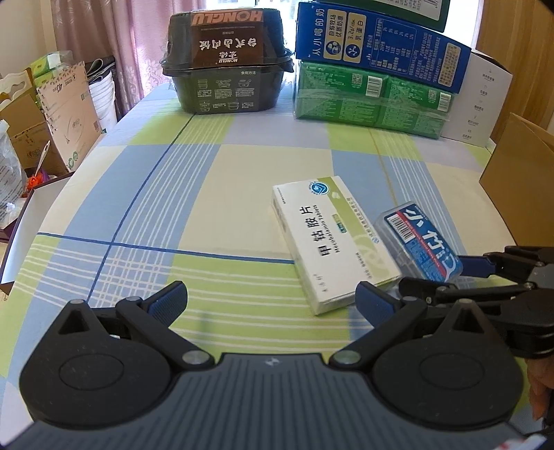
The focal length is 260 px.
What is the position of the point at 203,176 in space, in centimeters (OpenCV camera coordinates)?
(-7.8, -5.1, 28.6)

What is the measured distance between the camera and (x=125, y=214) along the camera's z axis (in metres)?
0.24

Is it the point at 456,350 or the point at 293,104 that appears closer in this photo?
the point at 456,350

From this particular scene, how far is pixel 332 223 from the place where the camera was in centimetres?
21.1

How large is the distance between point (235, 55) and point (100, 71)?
1.10 meters

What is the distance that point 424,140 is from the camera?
374 mm

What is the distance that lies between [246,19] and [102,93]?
1.13m

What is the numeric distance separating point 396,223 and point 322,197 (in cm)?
7.1

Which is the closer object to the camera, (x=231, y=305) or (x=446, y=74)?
(x=231, y=305)

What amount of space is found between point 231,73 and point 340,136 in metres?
0.18

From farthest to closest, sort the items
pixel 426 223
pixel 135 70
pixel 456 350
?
1. pixel 135 70
2. pixel 426 223
3. pixel 456 350

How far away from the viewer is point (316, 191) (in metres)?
0.23

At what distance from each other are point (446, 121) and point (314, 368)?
458mm

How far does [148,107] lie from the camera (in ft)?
1.36

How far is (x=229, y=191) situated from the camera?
270 millimetres

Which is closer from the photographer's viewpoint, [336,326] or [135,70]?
[336,326]

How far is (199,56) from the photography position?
300mm

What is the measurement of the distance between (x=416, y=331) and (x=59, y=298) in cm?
26.9

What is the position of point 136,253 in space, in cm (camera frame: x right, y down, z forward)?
(-12.3, 3.0, 21.2)

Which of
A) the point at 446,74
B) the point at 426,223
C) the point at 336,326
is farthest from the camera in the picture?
the point at 446,74

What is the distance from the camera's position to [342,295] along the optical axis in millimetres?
170

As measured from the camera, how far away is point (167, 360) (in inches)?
2.39

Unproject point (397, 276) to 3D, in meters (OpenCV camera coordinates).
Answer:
(0.095, 0.043, 0.177)
